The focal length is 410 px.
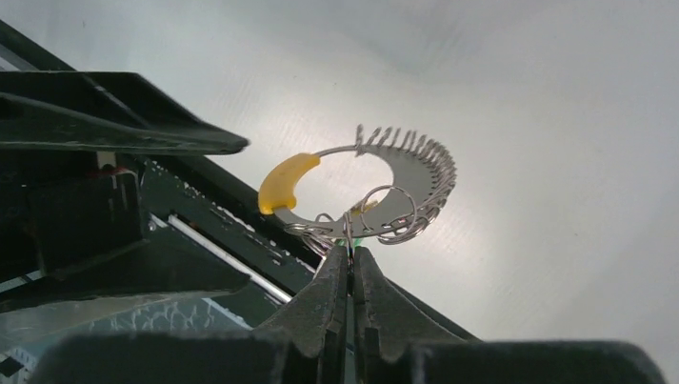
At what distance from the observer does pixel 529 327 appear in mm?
368

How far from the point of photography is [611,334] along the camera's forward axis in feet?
1.130

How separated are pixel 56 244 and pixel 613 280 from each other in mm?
389

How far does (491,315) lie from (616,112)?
204 millimetres

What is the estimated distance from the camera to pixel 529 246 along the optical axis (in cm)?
34.3

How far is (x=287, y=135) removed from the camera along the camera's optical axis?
385 millimetres

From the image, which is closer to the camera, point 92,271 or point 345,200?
point 92,271

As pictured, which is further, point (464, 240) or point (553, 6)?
point (464, 240)

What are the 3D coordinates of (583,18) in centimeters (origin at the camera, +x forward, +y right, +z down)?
(28.0, 16.9, -12.0)

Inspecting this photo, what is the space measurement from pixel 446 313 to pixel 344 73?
9.61 inches

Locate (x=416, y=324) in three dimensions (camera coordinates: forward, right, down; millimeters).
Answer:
(78, 15, 26)

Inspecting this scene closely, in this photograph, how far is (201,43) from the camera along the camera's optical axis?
0.382 meters

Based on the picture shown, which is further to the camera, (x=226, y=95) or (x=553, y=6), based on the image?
(x=226, y=95)

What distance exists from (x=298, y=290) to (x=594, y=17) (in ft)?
1.163

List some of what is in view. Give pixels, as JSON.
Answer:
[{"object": "small rings", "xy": [323, 232]}]

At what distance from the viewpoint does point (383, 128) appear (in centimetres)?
35.2

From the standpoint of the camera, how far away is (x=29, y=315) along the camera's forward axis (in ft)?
0.550

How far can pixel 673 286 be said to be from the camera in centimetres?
31.5
